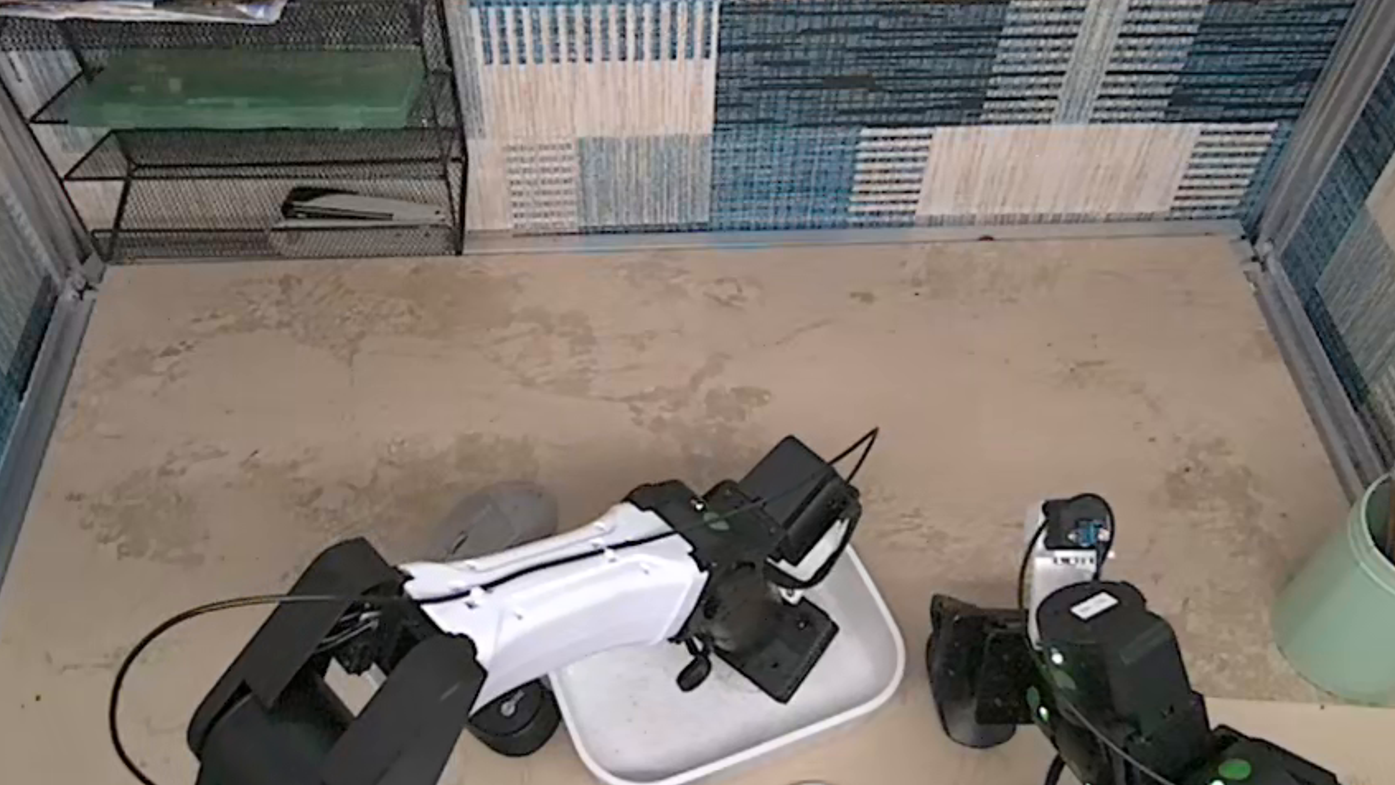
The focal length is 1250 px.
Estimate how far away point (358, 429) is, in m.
1.087
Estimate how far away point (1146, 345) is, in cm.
114.9
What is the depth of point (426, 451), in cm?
108.0
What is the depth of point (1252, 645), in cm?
96.0
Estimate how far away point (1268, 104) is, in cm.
115.9
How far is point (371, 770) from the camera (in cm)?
50.2
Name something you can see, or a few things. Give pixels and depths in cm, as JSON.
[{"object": "green pencil cup", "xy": [1385, 606], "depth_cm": 83.0}, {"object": "black stapler on shelf", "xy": [302, 198], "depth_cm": 112.3}, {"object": "green sheet on shelf", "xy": [116, 89], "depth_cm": 101.3}, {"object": "black wire shelf rack", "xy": [269, 70], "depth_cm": 112.2}]
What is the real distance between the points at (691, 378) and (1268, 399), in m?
0.515
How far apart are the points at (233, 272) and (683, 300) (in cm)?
43.9
